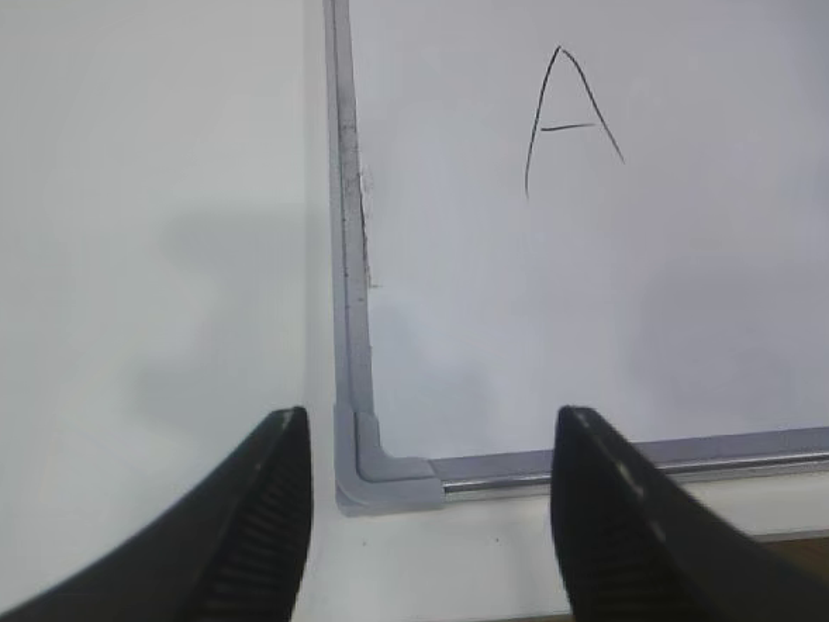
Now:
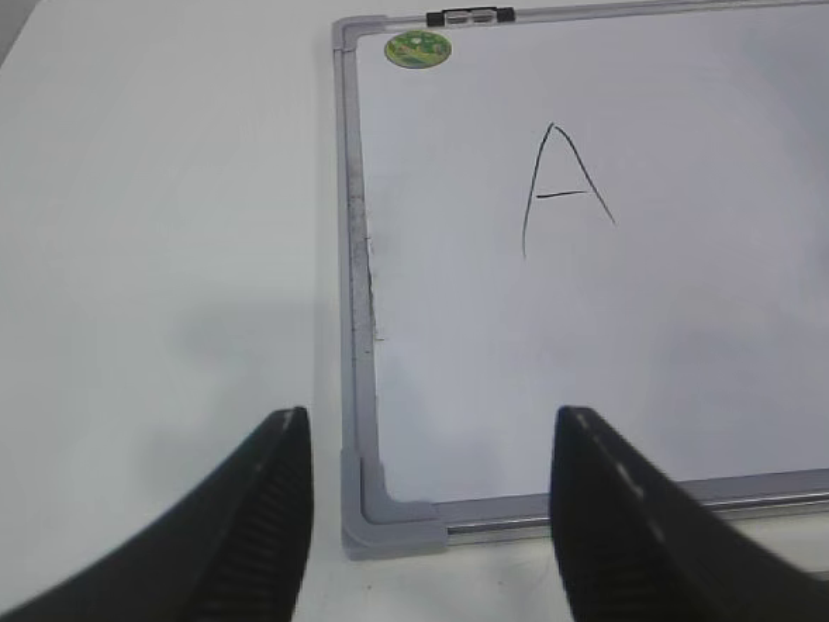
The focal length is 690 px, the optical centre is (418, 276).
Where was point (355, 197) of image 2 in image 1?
[346, 128]
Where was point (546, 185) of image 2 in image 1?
[552, 116]
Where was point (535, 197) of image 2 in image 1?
[540, 130]
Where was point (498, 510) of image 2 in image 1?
[496, 467]
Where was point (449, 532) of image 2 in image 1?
[446, 490]
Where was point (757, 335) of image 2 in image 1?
[767, 285]
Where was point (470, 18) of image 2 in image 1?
out of view
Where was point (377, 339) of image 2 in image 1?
[371, 286]
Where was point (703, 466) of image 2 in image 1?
[705, 423]
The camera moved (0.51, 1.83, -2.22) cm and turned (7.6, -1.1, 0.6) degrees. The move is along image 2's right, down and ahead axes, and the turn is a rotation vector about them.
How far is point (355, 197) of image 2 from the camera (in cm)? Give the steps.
Same point in image 1: (346, 128)
Lens distortion: small
Corrected for the turn = (346, 128) rotated by (-7.6, 1.1, -0.6) degrees = (360, 222)
Disparity in y = 222 - 197 = 25 px
Pixels from centre = 222 - 276 = -54 px
Depth = (focal length · move down - pixels from centre · move ahead) / disparity = (690 · 1.83 - (-54) · (-2.22)) / 25 = (1262.7 - 119.88) / 25 = 1142.82 / 25 = 45.7 cm
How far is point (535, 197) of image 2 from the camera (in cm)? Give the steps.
Same point in image 1: (540, 130)
Lens distortion: small
Corrected for the turn = (540, 130) rotated by (-7.6, 1.1, -0.6) degrees = (550, 222)
Disparity in y = 222 - 197 = 25 px
Pixels from centre = 222 - 276 = -54 px
Depth = (focal length · move down - pixels from centre · move ahead) / disparity = (690 · 1.83 - (-54) · (-2.22)) / 25 = (1262.7 - 119.88) / 25 = 1142.82 / 25 = 45.7 cm
